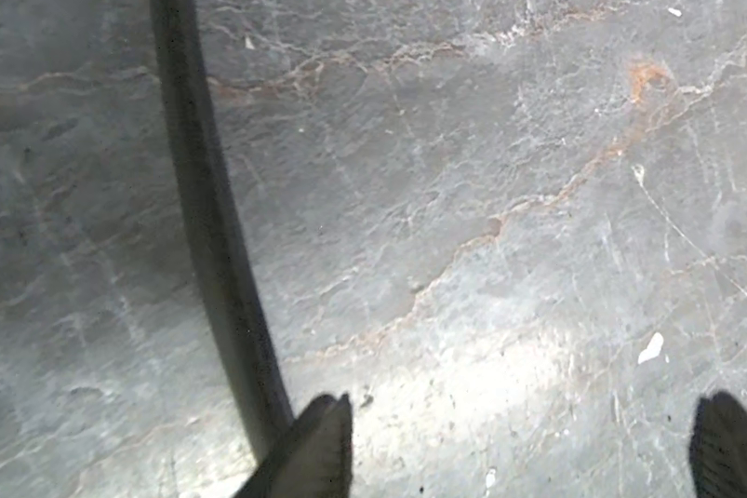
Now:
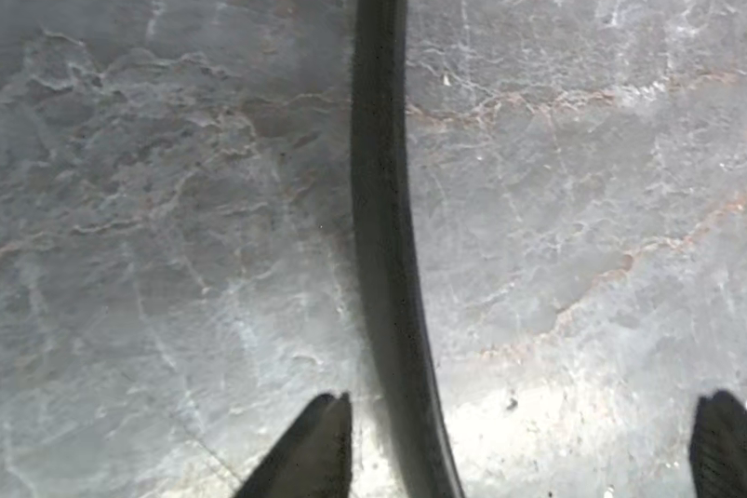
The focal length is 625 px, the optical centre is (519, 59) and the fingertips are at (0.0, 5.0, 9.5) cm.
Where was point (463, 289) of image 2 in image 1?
[293, 282]
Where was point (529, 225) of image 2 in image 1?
[371, 200]
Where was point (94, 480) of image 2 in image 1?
out of view
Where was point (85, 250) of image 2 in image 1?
out of view
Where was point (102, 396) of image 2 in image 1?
out of view
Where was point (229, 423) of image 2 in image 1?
out of view
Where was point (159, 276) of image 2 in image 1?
out of view
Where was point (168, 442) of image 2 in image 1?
out of view
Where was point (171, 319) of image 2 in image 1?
out of view
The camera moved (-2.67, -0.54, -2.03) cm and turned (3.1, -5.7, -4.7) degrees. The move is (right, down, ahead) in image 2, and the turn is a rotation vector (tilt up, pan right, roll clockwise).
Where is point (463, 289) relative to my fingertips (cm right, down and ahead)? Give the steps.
Same point in image 1: (293, 282)
Lens distortion: small
Corrected for the turn = (293, 282) rotated by (-3.1, 5.7, 4.7) degrees = (339, 296)
Disparity in x = 339 - 463 = -124 px
Pixels from centre = 339 - 519 = -180 px
Depth = (focal length * move right - pixels from centre * move ahead) / disparity = (625 * (-2.67) - (-180) * (-2.03)) / (-124) = (-1668.75 - 365.4) / (-124) = -2034.15 / (-124) = 16.4 cm
Right of the camera ≈ -1.5 cm
Down from the camera ≈ 5.7 cm
Offset = (right, down, depth) - fingertips = (-1.5, 5.7, 16.4) - (0.0, 5.0, 9.5) = (-1.5, 0.7, 6.9) cm
Between the fingers? no
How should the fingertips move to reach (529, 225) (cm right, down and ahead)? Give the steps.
Same point in image 1: (371, 200)
Lens distortion: small
Corrected for the turn = (371, 200) rotated by (-3.1, 5.7, 4.7) degrees = (422, 223)
Disparity in x = 422 - 529 = -107 px
Pixels from centre = 422 - 519 = -97 px
Depth = (focal length * move right - pixels from centre * move ahead) / disparity = (625 * (-2.67) - (-97) * (-2.03)) / (-107) = (-1668.75 - 196.91) / (-107) = -1865.66 / (-107) = 17.4 cm
Right of the camera ≈ 0.3 cm
Down from the camera ≈ 4.4 cm
Offset = (right, down, depth) - fingertips = (0.3, 4.4, 17.4) - (0.0, 5.0, 9.5) = (0.3, -0.6, 7.9) cm
Between the fingers? no
